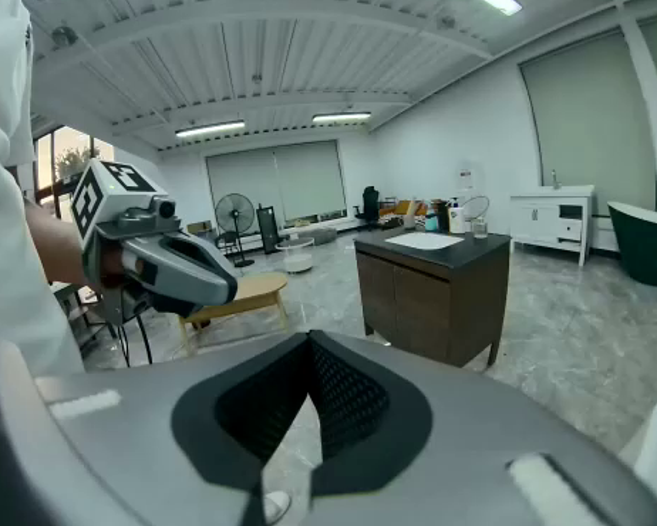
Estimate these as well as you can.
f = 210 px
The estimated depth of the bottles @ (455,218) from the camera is 3.6 ft.
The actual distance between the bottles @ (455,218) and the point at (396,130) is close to 15.2 ft.
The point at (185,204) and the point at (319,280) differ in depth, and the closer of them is the point at (319,280).
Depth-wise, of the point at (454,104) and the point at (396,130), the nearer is the point at (454,104).
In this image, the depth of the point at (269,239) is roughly 16.0 ft.
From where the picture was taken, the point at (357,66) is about 7.7 ft away.
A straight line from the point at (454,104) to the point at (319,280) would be 12.6 ft long.
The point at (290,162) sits 16.9 ft from the camera.
